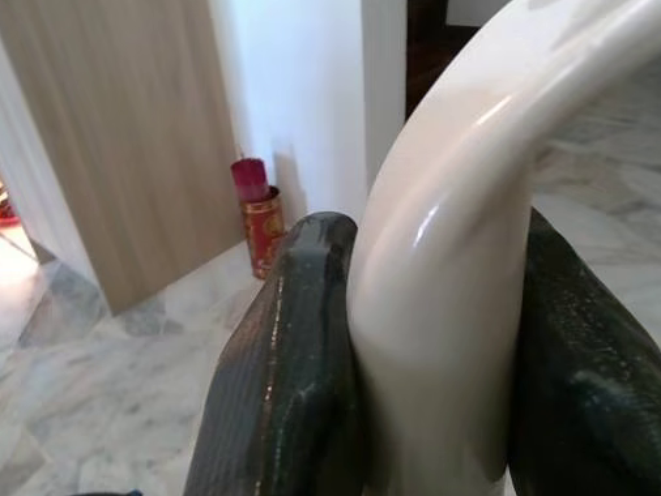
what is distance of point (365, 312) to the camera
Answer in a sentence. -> It's roughly 6.1 cm from the lens.
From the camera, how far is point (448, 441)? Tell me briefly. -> Somewhere near 6.6 cm.
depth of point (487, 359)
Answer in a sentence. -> That's 6.1 cm.
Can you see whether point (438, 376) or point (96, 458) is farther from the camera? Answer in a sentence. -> It would be point (96, 458).
